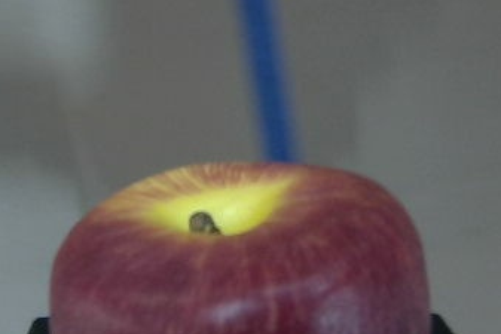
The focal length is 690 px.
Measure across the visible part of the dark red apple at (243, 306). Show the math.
Actual span ~ 7.3 cm
Edges: (51, 306), (428, 306)
Span in the image = 428 - 51 = 377 px
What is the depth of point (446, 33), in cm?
20.4
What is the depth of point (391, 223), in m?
0.137
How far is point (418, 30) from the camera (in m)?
0.203
